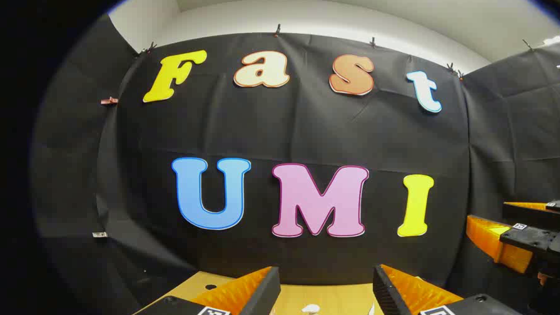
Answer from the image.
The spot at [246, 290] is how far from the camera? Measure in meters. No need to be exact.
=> 0.10 meters
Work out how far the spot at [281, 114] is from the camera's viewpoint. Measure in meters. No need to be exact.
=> 0.80 meters
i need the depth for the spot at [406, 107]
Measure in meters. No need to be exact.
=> 0.76 meters
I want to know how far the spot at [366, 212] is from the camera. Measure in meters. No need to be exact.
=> 0.71 meters
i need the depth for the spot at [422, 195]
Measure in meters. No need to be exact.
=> 0.69 meters
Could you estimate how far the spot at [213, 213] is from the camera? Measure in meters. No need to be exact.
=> 0.76 meters
